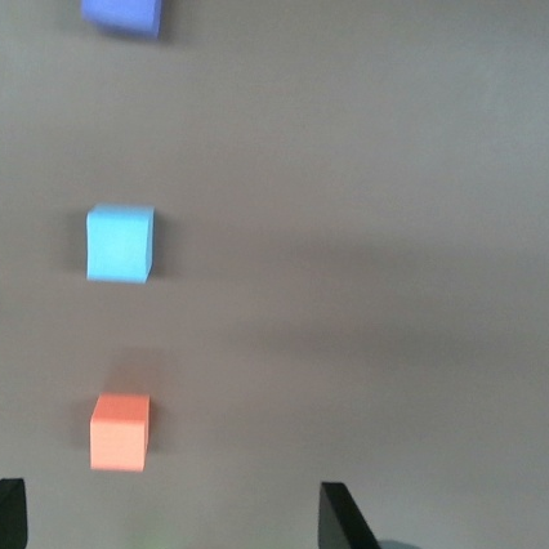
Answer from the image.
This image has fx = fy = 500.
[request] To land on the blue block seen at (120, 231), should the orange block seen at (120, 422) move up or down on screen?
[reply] up
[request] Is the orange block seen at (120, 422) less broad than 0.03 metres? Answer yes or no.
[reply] no
